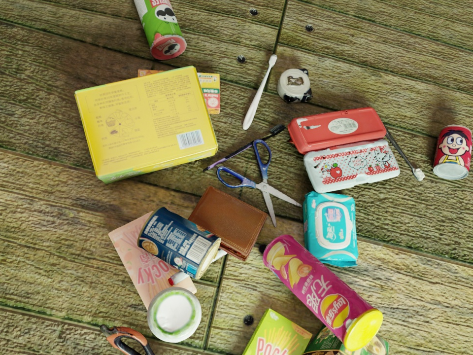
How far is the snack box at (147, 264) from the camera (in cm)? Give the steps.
Edge pixels: (150, 212), (192, 293)
Physical size ≈ 15.3 cm
Size in the image = √((192 − 150)² + (293 − 212)²) = 91 px
Focal length ≈ 450 px
Distance from the camera = focal length × physical size / size in the image = 450 × 15.3 / 91 = 75.7 cm
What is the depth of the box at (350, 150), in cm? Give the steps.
Edge pixels: (298, 151), (387, 131)
Physical size ≈ 17.4 cm
Size in the image = √((387 − 298)² + (151 − 131)²) = 91 px
Distance from the camera = focal length × physical size / size in the image = 450 × 17.4 / 91 = 86.0 cm
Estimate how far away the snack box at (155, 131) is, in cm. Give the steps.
Edge pixels: (86, 138), (206, 107)
Physical size ≈ 21.8 cm
Size in the image = √((206 − 86)² + (138 − 107)²) = 124 px
Distance from the camera = focal length × physical size / size in the image = 450 × 21.8 / 124 = 79.1 cm
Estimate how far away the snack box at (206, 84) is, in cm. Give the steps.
Edge pixels: (137, 75), (220, 80)
Physical size ≈ 15.9 cm
Size in the image = √((220 − 137)² + (80 − 75)²) = 83 px
Distance from the camera = focal length × physical size / size in the image = 450 × 15.9 / 83 = 86.2 cm
